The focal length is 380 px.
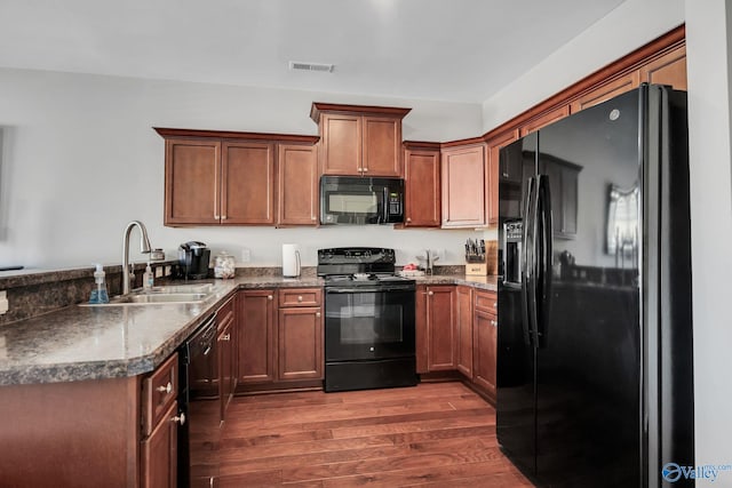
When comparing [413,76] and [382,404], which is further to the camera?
[413,76]

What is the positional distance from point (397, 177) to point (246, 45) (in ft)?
5.32

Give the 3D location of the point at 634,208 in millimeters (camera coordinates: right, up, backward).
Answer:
(963, 127, -1375)

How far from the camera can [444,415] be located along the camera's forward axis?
8.84 ft

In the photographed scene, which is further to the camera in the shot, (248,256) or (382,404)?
(248,256)

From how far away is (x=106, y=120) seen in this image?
3412 millimetres

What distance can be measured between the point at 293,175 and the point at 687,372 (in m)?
2.91

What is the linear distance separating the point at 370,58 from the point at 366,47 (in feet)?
0.59

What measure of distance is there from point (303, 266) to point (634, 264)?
280 cm

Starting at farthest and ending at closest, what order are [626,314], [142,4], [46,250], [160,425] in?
[46,250] → [142,4] → [626,314] → [160,425]

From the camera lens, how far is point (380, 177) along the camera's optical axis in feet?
11.4

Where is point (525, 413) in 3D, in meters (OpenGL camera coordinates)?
(0.82, -0.87, -1.96)

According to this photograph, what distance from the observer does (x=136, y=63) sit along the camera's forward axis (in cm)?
321

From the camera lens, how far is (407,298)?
3.24 m

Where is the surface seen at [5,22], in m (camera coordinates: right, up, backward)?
(-2.50, 1.54, -2.65)

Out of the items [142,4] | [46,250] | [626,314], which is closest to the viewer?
[626,314]

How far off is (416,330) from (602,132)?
2.19 metres

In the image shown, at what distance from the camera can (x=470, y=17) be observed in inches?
100

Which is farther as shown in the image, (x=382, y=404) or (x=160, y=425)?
(x=382, y=404)

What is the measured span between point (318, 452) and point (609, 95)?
104 inches

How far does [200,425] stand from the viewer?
1467mm

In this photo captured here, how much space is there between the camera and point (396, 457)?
2.14m

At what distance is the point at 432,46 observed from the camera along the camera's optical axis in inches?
116
